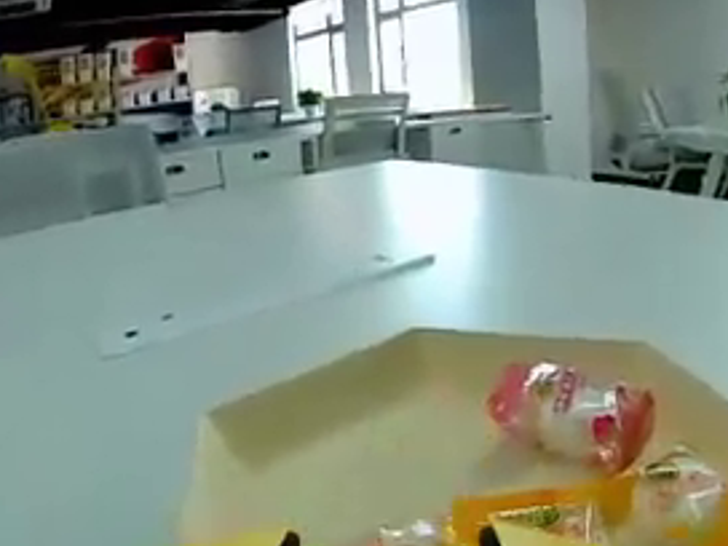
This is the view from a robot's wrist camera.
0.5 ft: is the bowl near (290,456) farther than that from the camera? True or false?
True
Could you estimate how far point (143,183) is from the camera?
~3.2 ft
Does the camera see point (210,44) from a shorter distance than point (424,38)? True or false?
False
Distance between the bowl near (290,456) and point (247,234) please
~1.6 ft
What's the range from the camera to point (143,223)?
~2.6 ft
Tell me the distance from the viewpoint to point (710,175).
~6.2 ft
